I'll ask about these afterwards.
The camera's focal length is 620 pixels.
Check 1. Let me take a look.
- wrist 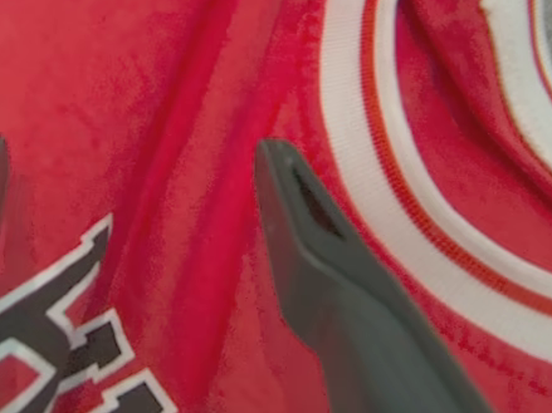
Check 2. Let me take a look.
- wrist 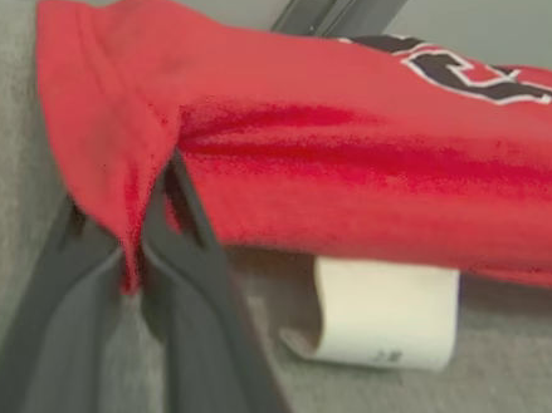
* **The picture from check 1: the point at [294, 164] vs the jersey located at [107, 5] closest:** point at [294, 164]
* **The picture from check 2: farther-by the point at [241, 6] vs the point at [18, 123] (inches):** 14
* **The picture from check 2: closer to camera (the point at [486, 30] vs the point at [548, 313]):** point at [548, 313]
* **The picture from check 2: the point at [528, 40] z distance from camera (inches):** 24
